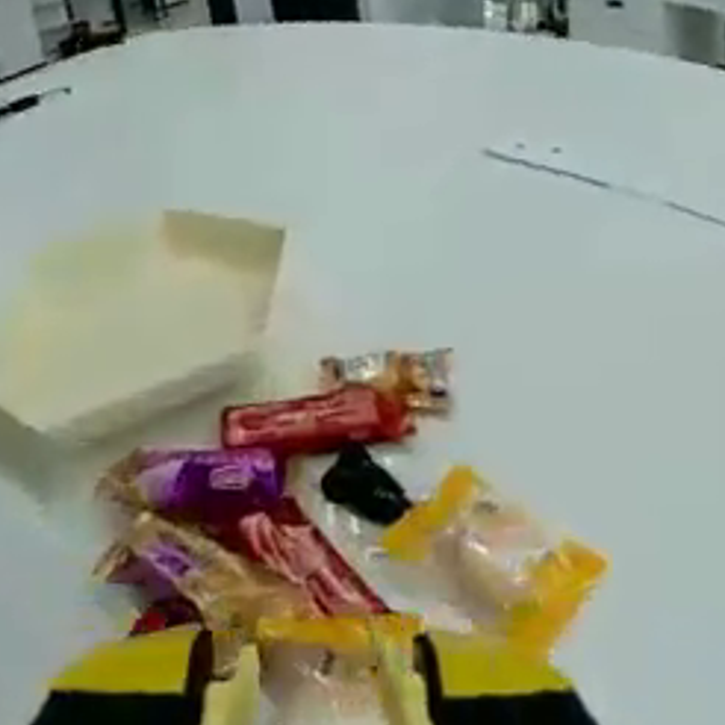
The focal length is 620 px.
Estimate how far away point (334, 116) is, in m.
0.669
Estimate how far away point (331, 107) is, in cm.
70.0
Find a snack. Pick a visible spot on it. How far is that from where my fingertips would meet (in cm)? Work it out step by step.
Where the fingertips would meet: pixel (369, 615), depth ≈ 12.8 cm
Snack: pixel (361, 414), depth ≈ 27.1 cm
Forward = object depth - fingertip depth = 27.1 - 12.8 = 14.3 cm
Right of the fingertips ≈ 0.8 cm
Down from the fingertips ≈ -3.3 cm
Total distance = √(forward² + right² + down²) = √(14.3² + 0.8² + (-3.3)²) = 14.7 cm
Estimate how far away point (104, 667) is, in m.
0.085
